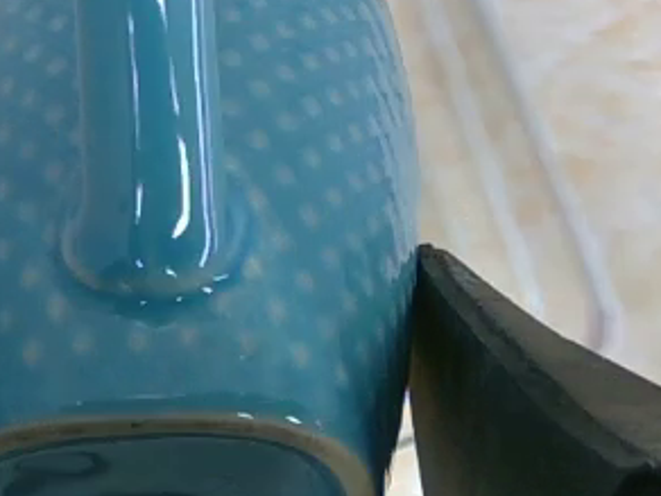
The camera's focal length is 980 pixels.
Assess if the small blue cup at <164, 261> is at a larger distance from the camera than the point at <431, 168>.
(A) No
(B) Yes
A
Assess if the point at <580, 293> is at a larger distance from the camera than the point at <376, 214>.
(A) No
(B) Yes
B
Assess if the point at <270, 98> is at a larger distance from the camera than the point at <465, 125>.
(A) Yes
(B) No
B
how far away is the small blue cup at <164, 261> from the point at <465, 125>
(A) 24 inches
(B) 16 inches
B
